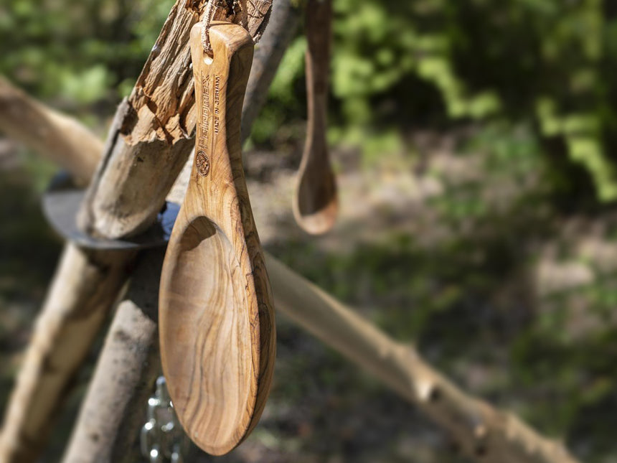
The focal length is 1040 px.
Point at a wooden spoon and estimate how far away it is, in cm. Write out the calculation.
Location: (217, 266)
Opposite edges: (217, 453), (220, 22)
Apparent span = √((220 - 217)² + (453 - 22)²) = 431 px
Actual span ≈ 17.2 cm
Distance = focal length × actual span / apparent span = 1040 × 17.2 / 431 = 41.5 cm
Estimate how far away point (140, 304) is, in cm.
54.2
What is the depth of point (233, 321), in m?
0.424
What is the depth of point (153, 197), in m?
0.493
